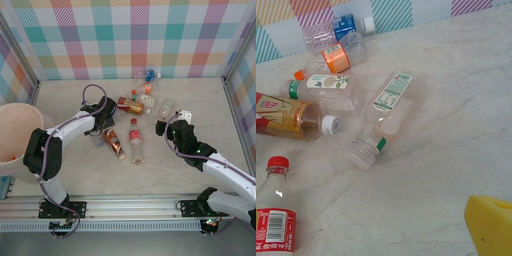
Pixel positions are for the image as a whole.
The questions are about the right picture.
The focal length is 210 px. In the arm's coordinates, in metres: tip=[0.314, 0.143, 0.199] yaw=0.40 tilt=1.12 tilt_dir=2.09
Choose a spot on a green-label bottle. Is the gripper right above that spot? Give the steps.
Green-label bottle: at (389, 112)
Where the gripper would land: (397, 255)
Offset right in the picture ~ 0.013 m, ignoring height (the point only appears left of the landing spot because of the viewpoint)
Offset up in the picture ~ 0.163 m
Picture right, in the arm's axes = (cos(yaw), sin(yaw)) = (cos(0.40), sin(0.40)) = (0.921, 0.389)
Picture up, in the arm's axes = (-sin(yaw), cos(yaw)) = (-0.389, 0.921)
Move = offset right * picture right + offset up * picture up = 0.013 * (0.921, 0.389) + 0.163 * (-0.389, 0.921) = (-0.051, 0.155) m
Target = tip + move = (0.314, 0.143) + (-0.051, 0.155) = (0.263, 0.298) m
Length of the move = sqrt((-0.051)**2 + 0.155**2) = 0.163 m
Lined up (within 0.02 m)? 0.163 >= 0.02, so no
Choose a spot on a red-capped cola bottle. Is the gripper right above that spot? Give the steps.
Red-capped cola bottle: at (277, 213)
Where the gripper would land: (397, 255)
Offset right in the picture ~ -0.132 m
Offset up in the picture ~ 0.040 m
Picture right, in the arm's axes = (cos(yaw), sin(yaw)) = (cos(0.40), sin(0.40)) = (0.921, 0.389)
Picture up, in the arm's axes = (-sin(yaw), cos(yaw)) = (-0.389, 0.921)
Move = offset right * picture right + offset up * picture up = -0.132 * (0.921, 0.389) + 0.040 * (-0.389, 0.921) = (-0.137, -0.015) m
Target = tip + move = (0.314, 0.143) + (-0.137, -0.015) = (0.177, 0.128) m
Length of the move = sqrt((-0.137)**2 + (-0.015)**2) = 0.138 m
Lined up (within 0.02 m)? 0.138 >= 0.02, so no
